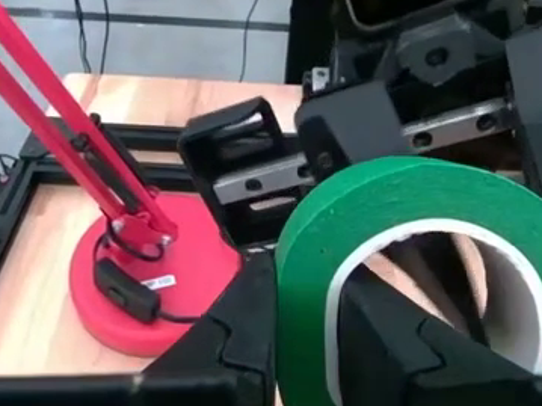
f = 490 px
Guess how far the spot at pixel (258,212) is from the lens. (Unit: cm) About 19.0 centimetres.
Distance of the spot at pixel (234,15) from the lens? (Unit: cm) It's roughly 224.9 centimetres from the lens.
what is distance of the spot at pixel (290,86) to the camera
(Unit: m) About 0.579 metres from the camera.
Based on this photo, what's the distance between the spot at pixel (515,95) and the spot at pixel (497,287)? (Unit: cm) It comes to 5.4 centimetres.
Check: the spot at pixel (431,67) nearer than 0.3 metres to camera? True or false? true
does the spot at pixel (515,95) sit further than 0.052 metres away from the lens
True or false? true
